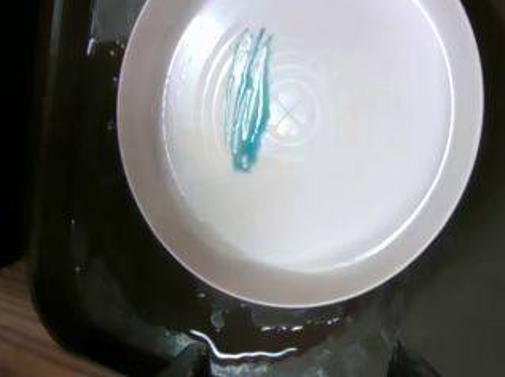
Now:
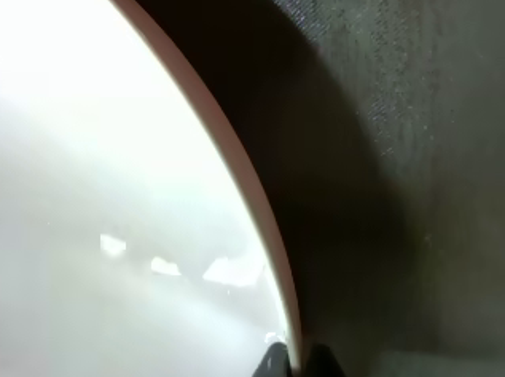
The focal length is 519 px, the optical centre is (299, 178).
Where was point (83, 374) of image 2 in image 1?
[299, 193]
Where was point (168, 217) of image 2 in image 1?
[377, 94]
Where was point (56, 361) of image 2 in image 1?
[283, 188]
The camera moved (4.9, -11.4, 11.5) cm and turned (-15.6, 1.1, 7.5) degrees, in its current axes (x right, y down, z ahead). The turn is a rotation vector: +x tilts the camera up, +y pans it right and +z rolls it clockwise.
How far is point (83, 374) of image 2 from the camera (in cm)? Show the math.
Match in image 1: (299, 193)
Lens distortion: small
With the camera's turn undone = (299, 193) rotated by (15.6, -1.1, -7.5) degrees = (281, 50)
Shift in y = 50 − 374 = -324 px
Pixels from centre = 50 − 178 = -128 px
Depth = (focal length × move down − pixels from centre × move ahead) ÷ shift = (519 × (-11.4) − (-128) × 11.5) ÷ (-324) = (-5916.6 − (-1472)) ÷ (-324) = -4444.6 ÷ (-324) = 13.7 cm
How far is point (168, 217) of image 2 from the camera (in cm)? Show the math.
Match in image 1: (377, 94)
Lens distortion: small
With the camera's turn undone = (377, 94) rotated by (15.6, -1.1, -7.5) degrees = (351, -71)
Shift in y = -71 − 217 = -288 px
Pixels from centre = -71 − 178 = -249 px
Depth = (focal length × move down − pixels from centre × move ahead) ÷ shift = (519 × (-11.4) − (-249) × 11.5) ÷ (-288) = (-5916.6 − (-2863.5)) ÷ (-288) = -3053.1 ÷ (-288) = 10.6 cm
